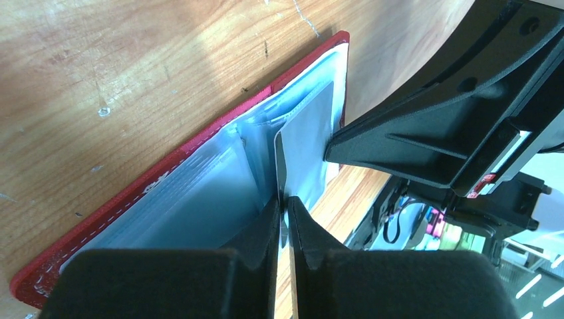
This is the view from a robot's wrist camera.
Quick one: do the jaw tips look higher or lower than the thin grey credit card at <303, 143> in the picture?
lower
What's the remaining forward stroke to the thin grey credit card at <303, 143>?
2.2 centimeters
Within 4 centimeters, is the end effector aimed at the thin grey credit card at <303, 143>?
yes
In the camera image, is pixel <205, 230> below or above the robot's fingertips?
below
